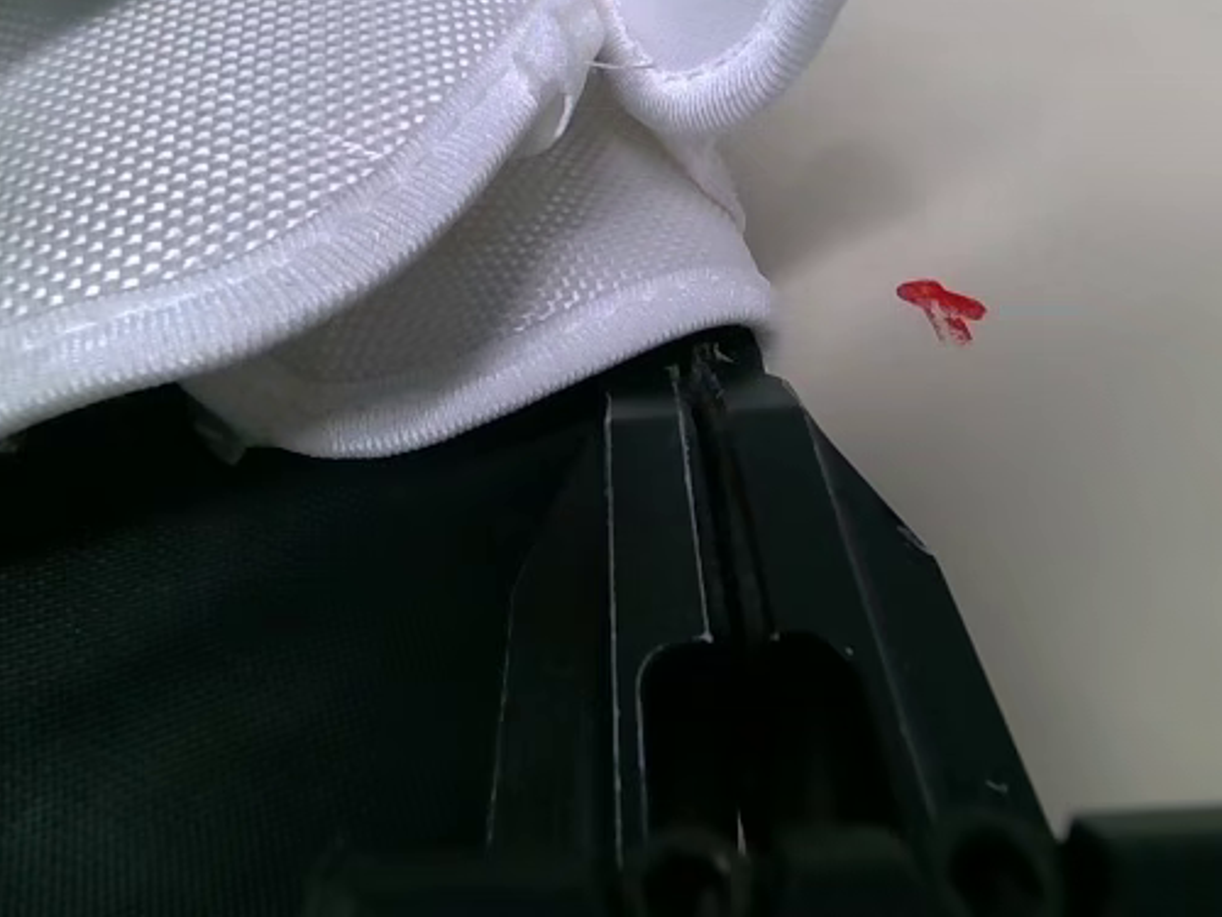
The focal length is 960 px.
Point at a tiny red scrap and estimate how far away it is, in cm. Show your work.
Location: (947, 306)
Edges: (897, 290), (970, 326)
Size in the image = sqrt((970 - 897)**2 + (326 - 290)**2) = 81 px
Physical size ~ 1.1 cm
Distance from the camera = focal length * physical size / size in the image = 960 * 1.1 / 81 = 13.0 cm
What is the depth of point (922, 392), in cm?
11.8
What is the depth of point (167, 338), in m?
0.070
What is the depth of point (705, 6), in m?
0.093
